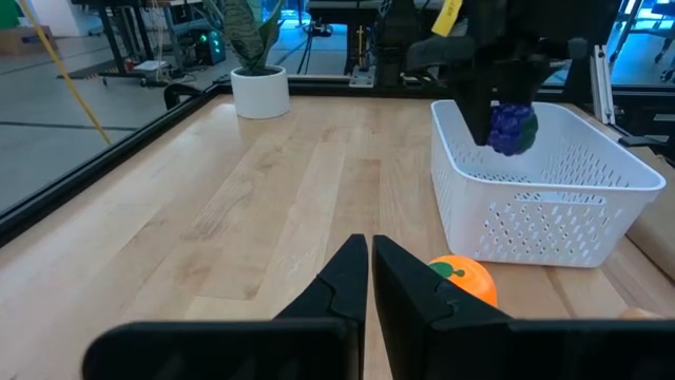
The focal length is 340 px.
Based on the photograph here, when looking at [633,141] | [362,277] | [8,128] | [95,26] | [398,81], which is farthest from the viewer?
[95,26]

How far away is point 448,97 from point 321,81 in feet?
0.894

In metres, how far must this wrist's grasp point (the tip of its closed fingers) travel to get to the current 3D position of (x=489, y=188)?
0.174

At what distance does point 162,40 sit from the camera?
357.7cm

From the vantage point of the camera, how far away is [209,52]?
3899 mm

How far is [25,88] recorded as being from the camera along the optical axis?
11.827 feet

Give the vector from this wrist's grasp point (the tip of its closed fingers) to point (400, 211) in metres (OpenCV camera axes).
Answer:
(0.053, 0.001, 0.254)

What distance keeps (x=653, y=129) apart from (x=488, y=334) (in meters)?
0.886

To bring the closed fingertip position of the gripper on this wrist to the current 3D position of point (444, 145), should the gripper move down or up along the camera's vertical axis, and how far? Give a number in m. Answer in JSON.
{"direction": "up", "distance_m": 0.061}

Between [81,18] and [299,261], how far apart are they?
228.70 inches

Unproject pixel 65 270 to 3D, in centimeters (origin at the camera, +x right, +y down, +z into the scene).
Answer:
(-23.6, 6.7, 29.0)

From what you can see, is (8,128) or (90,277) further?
(8,128)

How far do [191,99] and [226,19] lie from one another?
18.8 centimetres

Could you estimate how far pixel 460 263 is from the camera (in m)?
0.235

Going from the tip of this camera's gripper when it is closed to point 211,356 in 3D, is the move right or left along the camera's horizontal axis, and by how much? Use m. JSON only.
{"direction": "left", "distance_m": 0.024}

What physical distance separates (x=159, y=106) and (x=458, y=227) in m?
3.396

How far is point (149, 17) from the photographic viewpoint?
352.6cm

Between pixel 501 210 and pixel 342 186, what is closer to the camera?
pixel 501 210

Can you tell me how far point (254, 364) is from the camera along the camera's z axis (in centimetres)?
3.6

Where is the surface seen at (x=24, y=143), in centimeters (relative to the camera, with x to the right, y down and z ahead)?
(-228.1, -36.2, 244.3)

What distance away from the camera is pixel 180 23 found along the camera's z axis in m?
3.606

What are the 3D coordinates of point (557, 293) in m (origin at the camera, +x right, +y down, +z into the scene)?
(0.170, 0.079, 0.266)

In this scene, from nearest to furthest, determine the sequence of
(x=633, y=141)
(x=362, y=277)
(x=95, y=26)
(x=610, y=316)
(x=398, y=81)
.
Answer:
(x=362, y=277) → (x=610, y=316) → (x=633, y=141) → (x=398, y=81) → (x=95, y=26)

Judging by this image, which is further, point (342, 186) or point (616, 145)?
point (342, 186)

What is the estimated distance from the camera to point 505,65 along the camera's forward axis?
31.3 cm

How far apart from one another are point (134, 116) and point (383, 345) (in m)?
3.234

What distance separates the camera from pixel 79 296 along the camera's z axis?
0.268 meters
